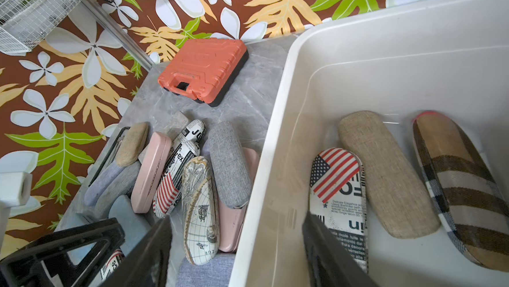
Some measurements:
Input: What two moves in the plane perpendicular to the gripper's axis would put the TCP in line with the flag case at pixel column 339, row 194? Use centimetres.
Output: 13.6 centimetres to the right, then 10.2 centimetres down
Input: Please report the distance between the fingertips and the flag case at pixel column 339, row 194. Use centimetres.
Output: 20.7 centimetres
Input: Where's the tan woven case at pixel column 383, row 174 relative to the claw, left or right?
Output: right
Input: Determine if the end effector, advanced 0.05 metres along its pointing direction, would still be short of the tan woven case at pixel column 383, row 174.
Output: yep
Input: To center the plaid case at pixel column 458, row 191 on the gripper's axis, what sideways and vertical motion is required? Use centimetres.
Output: 22.6 centimetres to the right, then 5.9 centimetres down
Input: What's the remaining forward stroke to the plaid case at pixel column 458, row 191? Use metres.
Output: 0.082 metres
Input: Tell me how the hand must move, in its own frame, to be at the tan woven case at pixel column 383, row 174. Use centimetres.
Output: 19.1 centimetres to the right, then 8.0 centimetres down, then 12.9 centimetres forward
